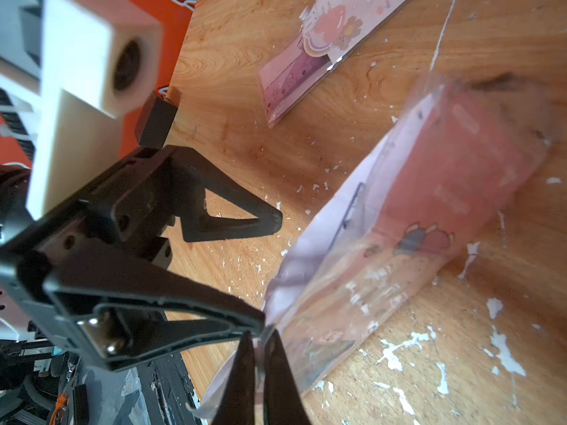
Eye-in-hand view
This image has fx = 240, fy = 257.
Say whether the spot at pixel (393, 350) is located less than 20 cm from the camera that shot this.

Yep.

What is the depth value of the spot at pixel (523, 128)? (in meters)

About 0.142 m.

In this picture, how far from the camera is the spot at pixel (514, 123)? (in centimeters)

About 14.5 cm.

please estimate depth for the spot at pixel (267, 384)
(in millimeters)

About 70 mm.

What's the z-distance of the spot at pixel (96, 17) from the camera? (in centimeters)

About 6.3 cm.

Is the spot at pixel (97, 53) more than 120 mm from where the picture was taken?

Nope.

